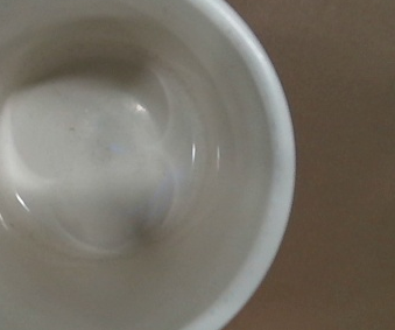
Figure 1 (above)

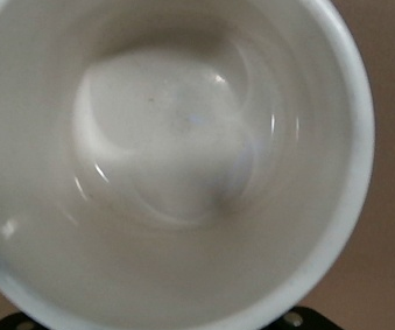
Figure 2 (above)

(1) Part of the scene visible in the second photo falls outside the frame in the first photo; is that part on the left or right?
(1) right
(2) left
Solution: 2
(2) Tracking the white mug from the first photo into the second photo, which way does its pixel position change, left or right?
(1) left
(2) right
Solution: 2
